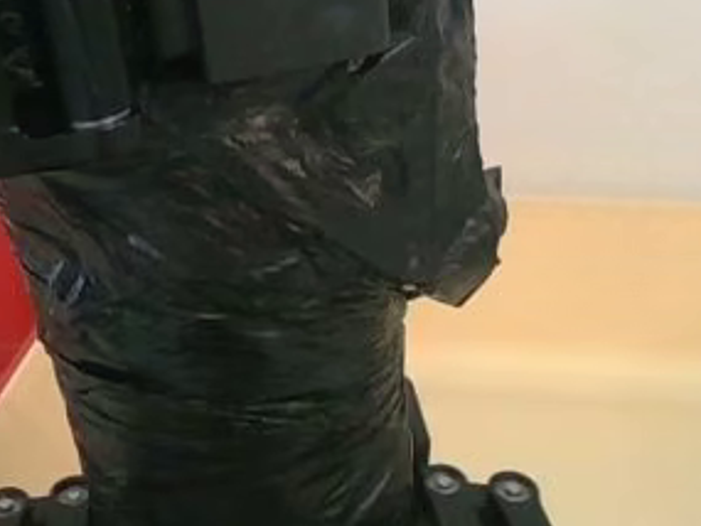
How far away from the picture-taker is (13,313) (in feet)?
1.42

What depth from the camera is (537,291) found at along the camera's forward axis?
436 millimetres

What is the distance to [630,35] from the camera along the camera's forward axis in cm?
43.9

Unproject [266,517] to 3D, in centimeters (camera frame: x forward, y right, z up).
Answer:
(13.0, -1.1, -3.4)

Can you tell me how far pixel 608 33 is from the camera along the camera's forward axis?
17.28 inches

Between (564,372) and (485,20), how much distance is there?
0.16m

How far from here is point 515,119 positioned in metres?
0.46

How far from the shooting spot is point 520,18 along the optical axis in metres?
0.44

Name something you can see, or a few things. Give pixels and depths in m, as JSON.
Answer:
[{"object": "cream tub", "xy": [699, 421], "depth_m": 0.420}]

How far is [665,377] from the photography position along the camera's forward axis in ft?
1.44

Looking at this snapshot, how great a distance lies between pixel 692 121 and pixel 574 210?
8.0 cm

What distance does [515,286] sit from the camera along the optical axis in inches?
17.16

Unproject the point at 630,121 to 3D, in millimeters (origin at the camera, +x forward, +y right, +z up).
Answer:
(458, 125, 65)
